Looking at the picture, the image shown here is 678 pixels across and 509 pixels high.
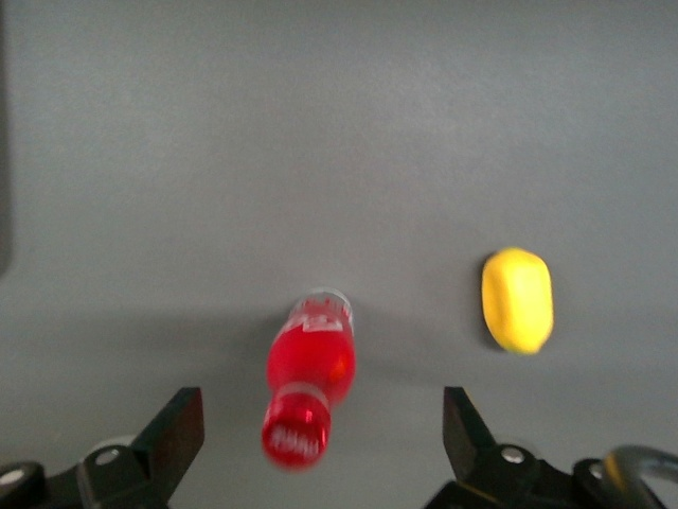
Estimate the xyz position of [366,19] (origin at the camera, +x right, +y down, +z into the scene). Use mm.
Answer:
(18, -189, 326)

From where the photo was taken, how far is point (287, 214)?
339 millimetres

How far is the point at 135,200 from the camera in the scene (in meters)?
0.337

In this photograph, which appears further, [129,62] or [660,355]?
[660,355]

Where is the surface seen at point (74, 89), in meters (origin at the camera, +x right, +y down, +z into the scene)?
(-0.219, -0.134, 0.328)

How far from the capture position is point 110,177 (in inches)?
13.19

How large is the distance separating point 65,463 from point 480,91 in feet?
1.575

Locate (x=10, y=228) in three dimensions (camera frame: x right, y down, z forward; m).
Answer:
(-0.279, -0.022, 0.338)

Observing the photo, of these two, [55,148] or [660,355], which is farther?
[660,355]

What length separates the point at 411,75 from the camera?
1.083 ft

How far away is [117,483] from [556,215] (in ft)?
1.156

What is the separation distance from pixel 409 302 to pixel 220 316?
0.160 meters

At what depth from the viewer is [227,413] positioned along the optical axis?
354 millimetres

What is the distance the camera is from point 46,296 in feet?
1.128

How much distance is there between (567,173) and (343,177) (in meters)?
0.187

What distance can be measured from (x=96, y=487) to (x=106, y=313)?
0.987 ft

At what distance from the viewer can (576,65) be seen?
33.1 centimetres

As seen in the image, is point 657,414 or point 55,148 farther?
point 657,414

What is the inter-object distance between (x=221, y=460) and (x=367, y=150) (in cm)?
29.7

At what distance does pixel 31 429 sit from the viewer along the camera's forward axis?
0.355 m

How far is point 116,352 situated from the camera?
0.349 meters
